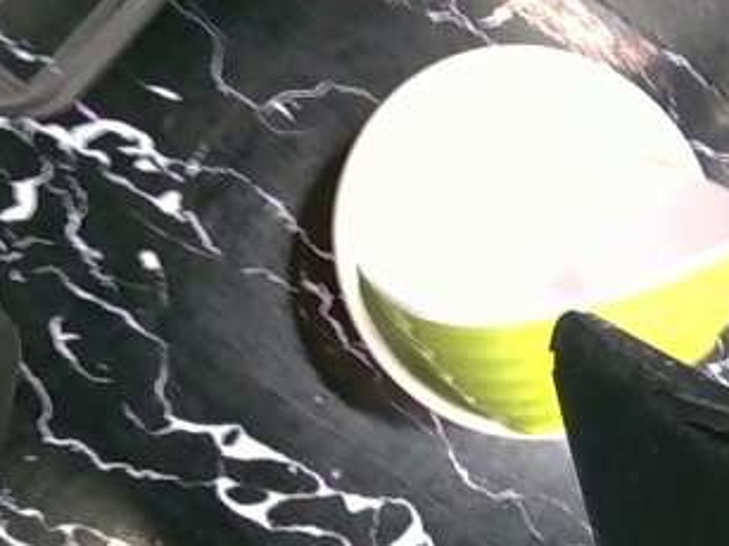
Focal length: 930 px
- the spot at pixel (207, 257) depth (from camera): 31.7 centimeters
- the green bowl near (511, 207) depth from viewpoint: 28.7 centimeters
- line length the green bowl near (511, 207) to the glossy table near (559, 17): 10.0 centimeters
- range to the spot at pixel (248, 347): 31.7 centimeters
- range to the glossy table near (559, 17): 34.7 centimeters
